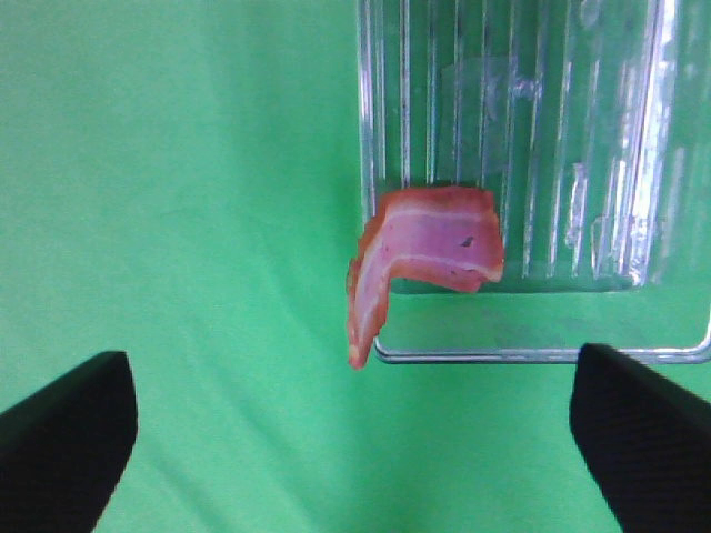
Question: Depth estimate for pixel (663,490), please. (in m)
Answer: 0.091 meters

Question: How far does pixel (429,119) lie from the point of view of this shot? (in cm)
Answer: 23.2 centimeters

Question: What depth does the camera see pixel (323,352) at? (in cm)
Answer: 27.0 centimeters

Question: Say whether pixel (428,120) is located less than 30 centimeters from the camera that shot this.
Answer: yep

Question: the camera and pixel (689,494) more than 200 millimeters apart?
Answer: nope

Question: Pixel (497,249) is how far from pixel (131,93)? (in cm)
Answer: 17.2 centimeters

